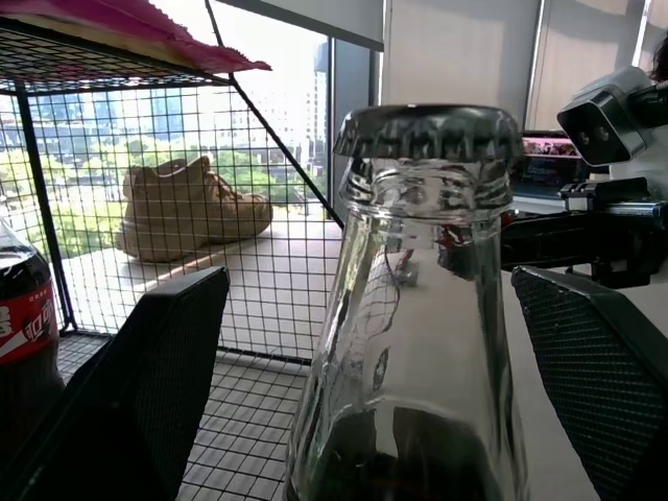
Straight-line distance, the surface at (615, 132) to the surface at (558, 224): 52 mm.
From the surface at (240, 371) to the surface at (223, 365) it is 17 mm.
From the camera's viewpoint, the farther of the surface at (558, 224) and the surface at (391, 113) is the surface at (558, 224).
